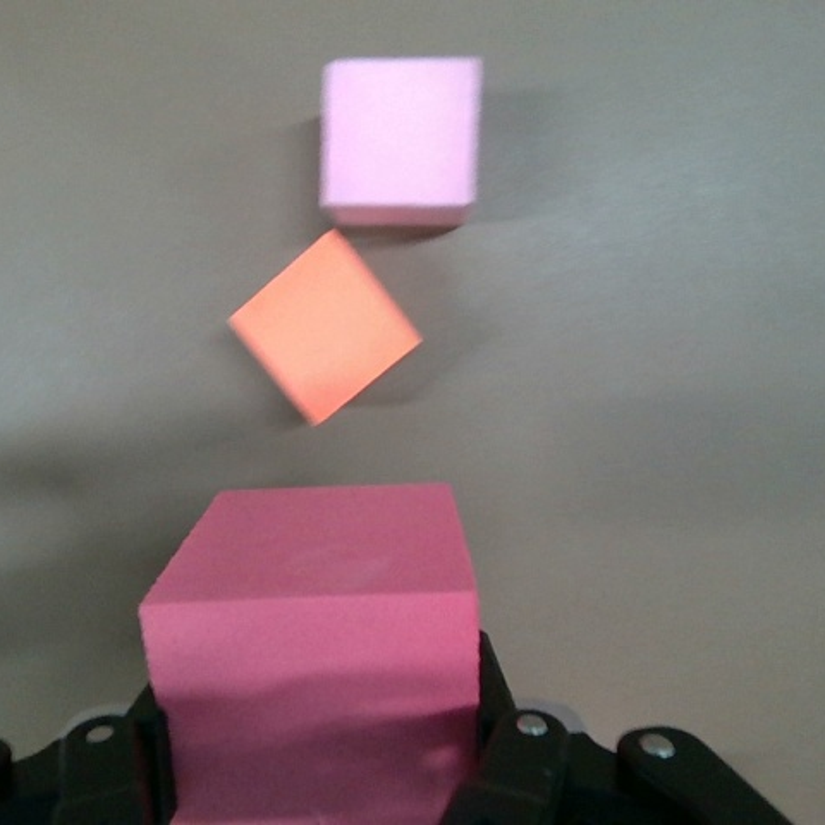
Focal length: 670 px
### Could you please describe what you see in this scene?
A black gripper at the bottom of the view is holding a dark pink block. Beyond it, an orange block and a light pink block rest on a plain grey surface. The orange block is turned at an angle, and soft shadows fall around the blocks.

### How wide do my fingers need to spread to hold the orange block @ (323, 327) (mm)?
63 millimeters.

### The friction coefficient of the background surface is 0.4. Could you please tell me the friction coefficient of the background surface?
The friction coefficient of the background surface is 0.4.

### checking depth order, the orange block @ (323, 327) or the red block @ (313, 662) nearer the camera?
The red block.

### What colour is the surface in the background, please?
Plain grey

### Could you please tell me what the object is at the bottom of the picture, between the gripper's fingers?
It is a dark pink block.

